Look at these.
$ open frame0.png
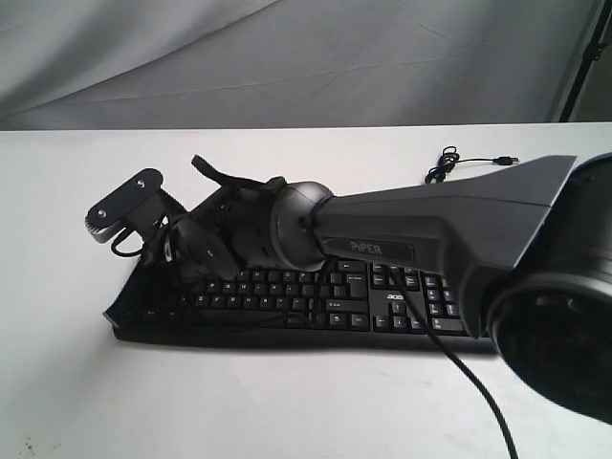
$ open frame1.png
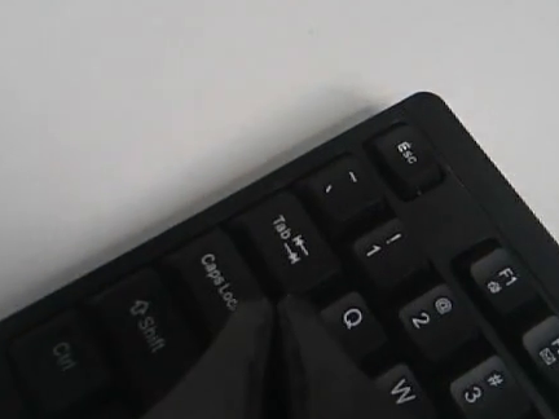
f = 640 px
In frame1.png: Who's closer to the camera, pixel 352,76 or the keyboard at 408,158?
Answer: the keyboard at 408,158
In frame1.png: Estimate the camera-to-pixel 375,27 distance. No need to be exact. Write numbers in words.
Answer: twenty centimetres
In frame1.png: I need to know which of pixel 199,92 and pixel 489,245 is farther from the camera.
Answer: pixel 199,92
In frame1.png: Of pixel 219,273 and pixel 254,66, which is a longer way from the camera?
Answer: pixel 254,66
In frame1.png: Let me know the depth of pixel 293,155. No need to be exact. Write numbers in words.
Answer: eighteen centimetres
